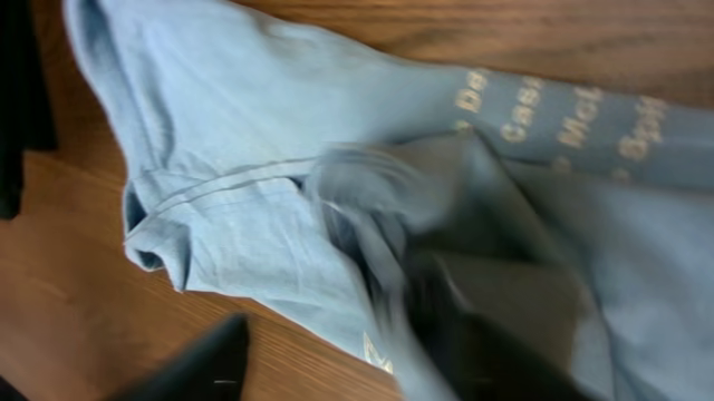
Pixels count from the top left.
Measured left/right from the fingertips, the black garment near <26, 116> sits 0.282 m left.
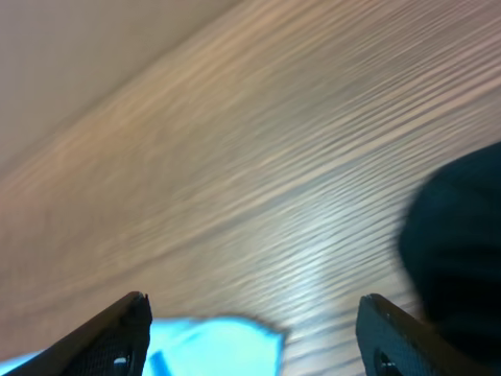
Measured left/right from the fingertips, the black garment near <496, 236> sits 0.137 m right.
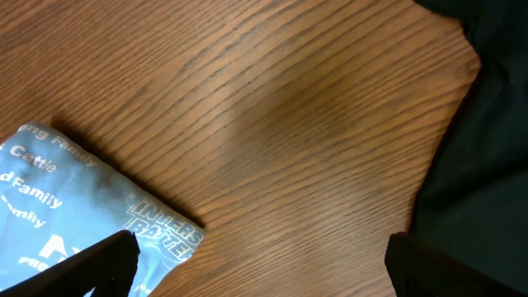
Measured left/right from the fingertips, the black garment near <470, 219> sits 0.202 m right.
